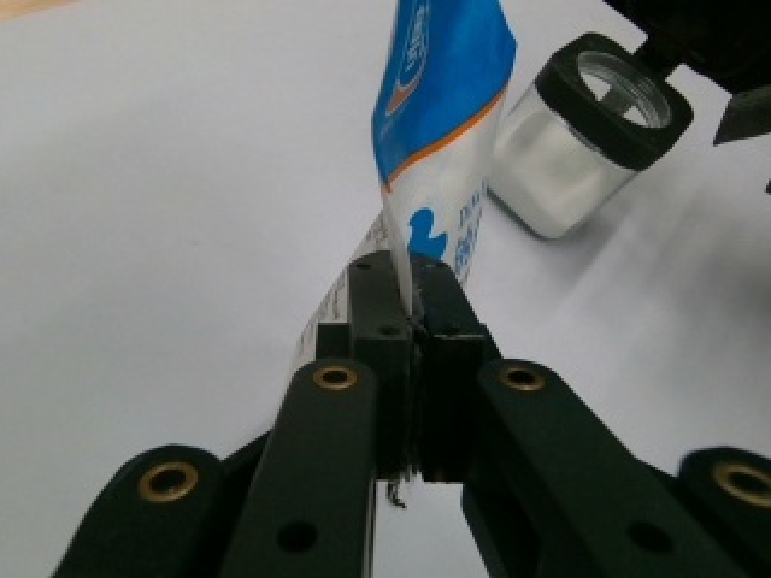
true width of the jar:
6.9 cm
physical length of the jar:
10.3 cm
distance camera to the jar:
25.2 cm
